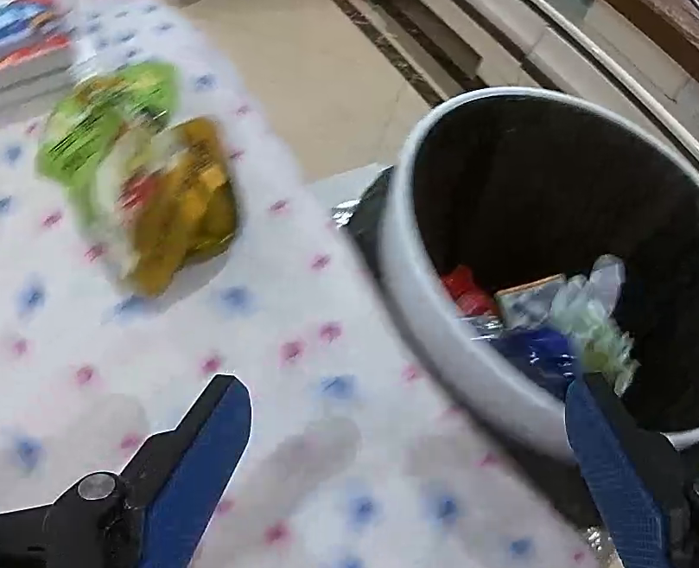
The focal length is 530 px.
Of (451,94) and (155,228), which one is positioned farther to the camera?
(451,94)

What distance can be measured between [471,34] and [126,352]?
1066 millimetres

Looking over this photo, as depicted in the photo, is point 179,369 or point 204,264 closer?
point 179,369

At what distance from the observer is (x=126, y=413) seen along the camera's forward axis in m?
0.165

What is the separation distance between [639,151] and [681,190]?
0.034 metres

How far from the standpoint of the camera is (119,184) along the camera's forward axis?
18.8cm

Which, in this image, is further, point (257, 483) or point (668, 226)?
point (668, 226)

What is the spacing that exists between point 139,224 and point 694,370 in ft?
0.901

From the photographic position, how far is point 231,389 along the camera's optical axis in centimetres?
11.1

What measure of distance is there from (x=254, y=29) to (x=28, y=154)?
105.7 cm

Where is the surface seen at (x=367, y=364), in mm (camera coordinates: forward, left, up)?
(188, -6, -28)

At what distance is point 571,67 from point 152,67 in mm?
834

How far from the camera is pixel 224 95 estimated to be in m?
0.254

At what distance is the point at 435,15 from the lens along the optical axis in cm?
112.9

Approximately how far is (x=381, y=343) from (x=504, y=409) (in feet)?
0.163

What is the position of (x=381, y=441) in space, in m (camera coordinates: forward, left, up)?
(0.175, -0.010, -0.053)

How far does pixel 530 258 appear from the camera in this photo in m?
0.336

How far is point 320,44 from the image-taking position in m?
1.141

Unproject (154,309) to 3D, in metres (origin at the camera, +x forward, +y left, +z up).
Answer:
(0.188, 0.072, -0.010)

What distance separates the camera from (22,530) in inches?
2.74

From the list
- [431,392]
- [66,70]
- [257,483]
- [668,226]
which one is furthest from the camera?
[668,226]

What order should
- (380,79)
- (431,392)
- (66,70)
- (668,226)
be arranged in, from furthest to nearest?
(380,79) → (668,226) → (66,70) → (431,392)

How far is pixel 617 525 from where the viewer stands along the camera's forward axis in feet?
0.267
